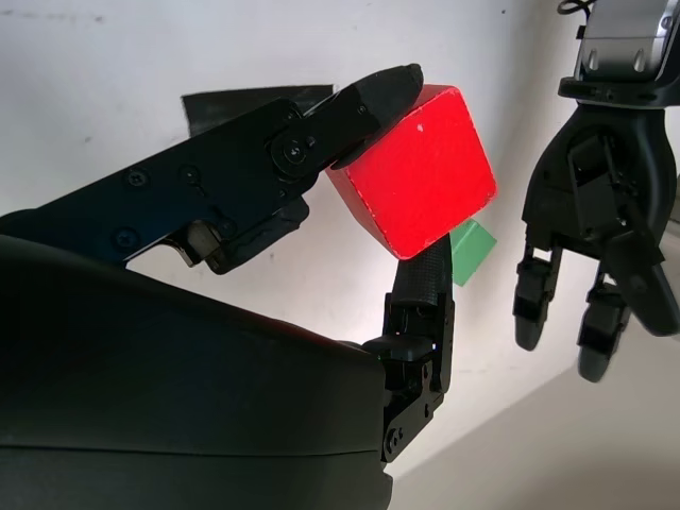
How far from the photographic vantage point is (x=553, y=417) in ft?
3.28

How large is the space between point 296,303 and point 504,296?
1.013ft

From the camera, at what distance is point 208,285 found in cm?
26.8

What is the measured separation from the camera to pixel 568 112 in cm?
38.5

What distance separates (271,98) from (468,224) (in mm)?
170

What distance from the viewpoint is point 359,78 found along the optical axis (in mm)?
248

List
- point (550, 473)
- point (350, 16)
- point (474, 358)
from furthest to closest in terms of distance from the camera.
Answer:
1. point (550, 473)
2. point (474, 358)
3. point (350, 16)

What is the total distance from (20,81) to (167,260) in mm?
109

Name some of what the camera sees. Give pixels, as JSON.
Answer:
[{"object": "red block", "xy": [417, 173]}]

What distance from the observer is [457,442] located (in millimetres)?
745

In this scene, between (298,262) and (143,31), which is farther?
(298,262)

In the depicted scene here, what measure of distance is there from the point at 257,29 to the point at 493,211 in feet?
0.92

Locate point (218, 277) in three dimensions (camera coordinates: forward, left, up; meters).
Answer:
(0.268, 0.084, -0.014)

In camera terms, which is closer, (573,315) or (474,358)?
(474,358)

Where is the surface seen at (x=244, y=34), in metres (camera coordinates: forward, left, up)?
(0.201, 0.051, 0.107)

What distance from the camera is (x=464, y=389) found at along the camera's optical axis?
2.039 feet

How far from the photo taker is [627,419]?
3.178 ft

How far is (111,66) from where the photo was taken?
0.586 feet
